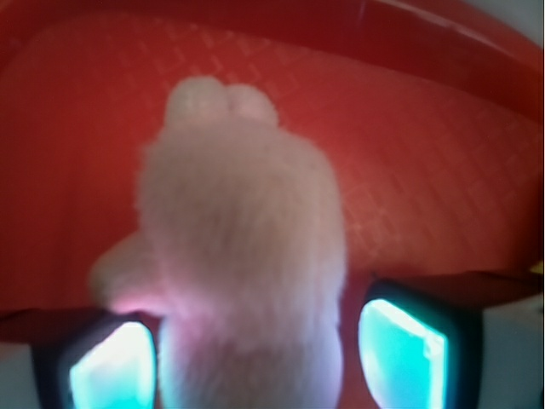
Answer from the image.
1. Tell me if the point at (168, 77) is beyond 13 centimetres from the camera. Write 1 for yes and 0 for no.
0
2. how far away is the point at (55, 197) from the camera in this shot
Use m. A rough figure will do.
0.08
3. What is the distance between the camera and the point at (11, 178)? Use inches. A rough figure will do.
3
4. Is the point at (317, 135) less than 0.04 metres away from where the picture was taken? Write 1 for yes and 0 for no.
0
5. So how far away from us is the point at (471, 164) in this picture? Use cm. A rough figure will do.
8
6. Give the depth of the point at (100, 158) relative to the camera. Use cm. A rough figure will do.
8
